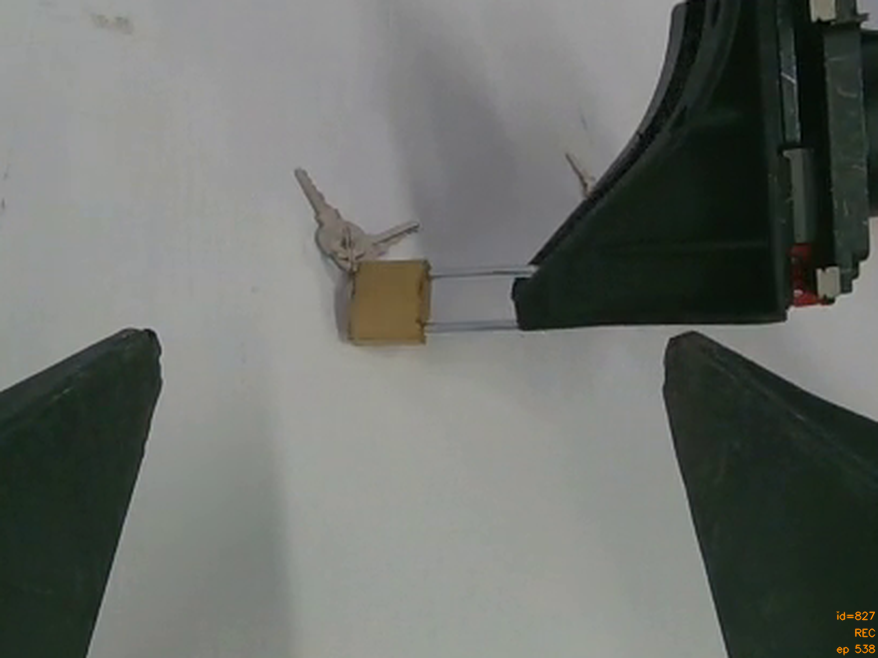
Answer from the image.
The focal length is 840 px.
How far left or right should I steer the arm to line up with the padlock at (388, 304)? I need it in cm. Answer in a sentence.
Compared with the fingertips, the padlock at (388, 304) sits off to the side by 1.0 cm to the left.
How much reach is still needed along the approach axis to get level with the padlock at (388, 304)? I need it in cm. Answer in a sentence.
The fingertips would draw even with the padlock at (388, 304) after a forward move of 9.4 cm.
